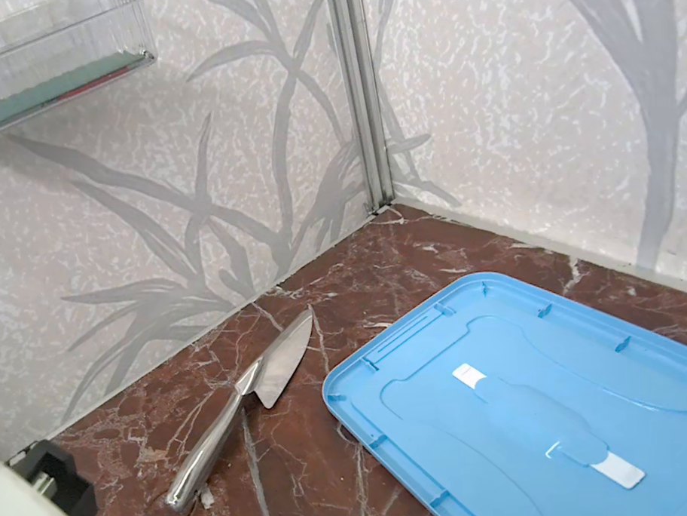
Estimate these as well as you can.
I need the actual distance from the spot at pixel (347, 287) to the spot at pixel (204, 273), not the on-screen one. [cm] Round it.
That's roughly 22 centimeters.
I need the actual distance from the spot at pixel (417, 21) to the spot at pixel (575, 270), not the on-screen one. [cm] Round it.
That's roughly 34 centimeters.
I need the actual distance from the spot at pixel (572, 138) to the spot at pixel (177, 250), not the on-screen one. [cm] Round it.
That's roughly 50 centimeters.
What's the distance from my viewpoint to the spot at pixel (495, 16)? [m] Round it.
0.63 meters, roughly.
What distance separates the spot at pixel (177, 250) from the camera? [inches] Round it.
Its depth is about 28 inches.
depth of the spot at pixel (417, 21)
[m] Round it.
Maybe 0.70 meters.
